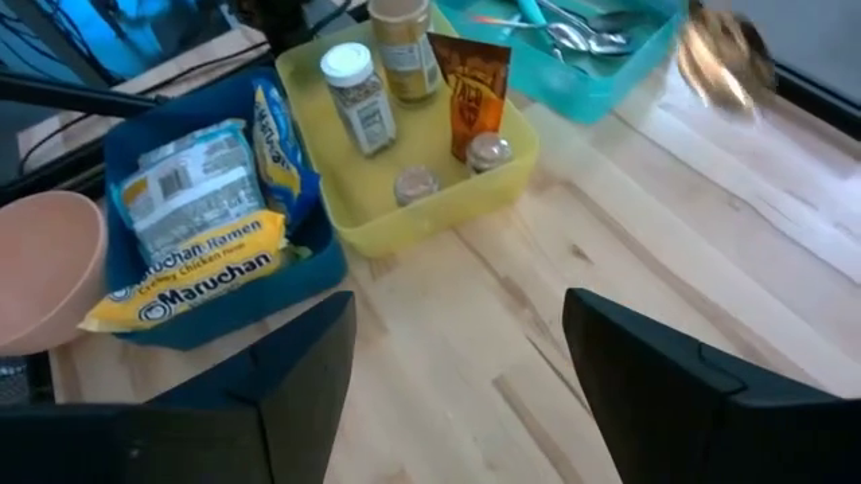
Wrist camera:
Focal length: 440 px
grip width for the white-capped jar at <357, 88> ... 5cm
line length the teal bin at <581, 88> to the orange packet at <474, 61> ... 12cm
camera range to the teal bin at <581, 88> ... 41cm
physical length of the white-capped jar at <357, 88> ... 11cm
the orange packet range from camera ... 36cm
